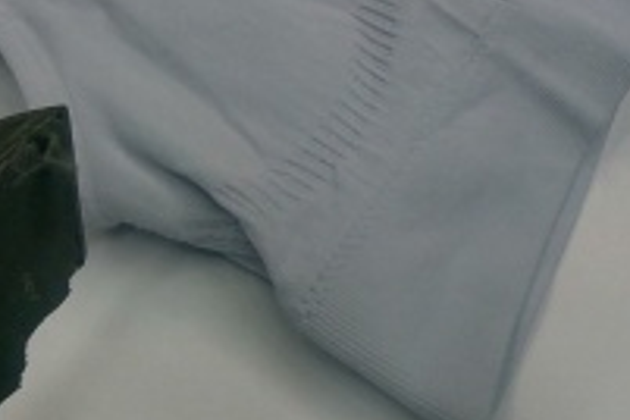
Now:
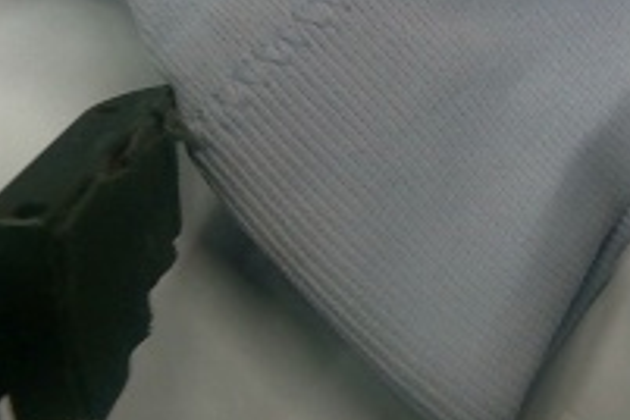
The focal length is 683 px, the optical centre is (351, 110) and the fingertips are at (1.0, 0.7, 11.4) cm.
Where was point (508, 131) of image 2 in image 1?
[452, 284]
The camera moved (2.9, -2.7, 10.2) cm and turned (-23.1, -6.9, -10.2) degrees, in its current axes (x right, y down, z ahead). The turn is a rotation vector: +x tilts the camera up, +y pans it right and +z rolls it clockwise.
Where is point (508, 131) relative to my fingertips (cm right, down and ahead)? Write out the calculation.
In image 1: (452, 284)
Lens distortion: small
With the camera's turn undone = (452, 284) rotated by (23.1, 6.9, 10.2) degrees = (527, 29)
Shift in y = 29 - 131 = -102 px
Pixels from centre = 29 - 110 = -81 px
Depth = (focal length × move down - pixels from centre × move ahead) / shift = (683 × (-2.7) - (-81) × 10.2) / (-102) = (-1844.1 - (-826.2)) / (-102) = -1017.9 / (-102) = 10.0 cm
Right of the camera = (x - centre x) × depth / focal length = (508 - 351) × 10.0 / 683 = 2.3 cm
Down from the camera = (y - centre y) × depth / focal length = (131 - 110) × 10.0 / 683 = 0.3 cm
Offset = (right, down, depth) - fingertips = (2.3, 0.3, 10.0) - (1.0, 0.7, 11.4) = (1.3, -0.4, -1.4) cm
Between the fingers? yes
